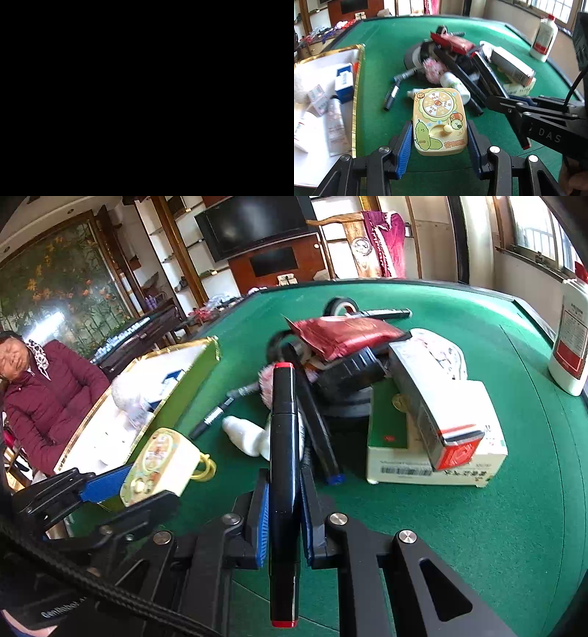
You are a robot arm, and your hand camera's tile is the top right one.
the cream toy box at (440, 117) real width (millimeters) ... 46
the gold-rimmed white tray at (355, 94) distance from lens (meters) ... 0.180
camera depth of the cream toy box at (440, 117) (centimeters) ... 11.2
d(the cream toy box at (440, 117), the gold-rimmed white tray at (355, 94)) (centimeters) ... 14.5
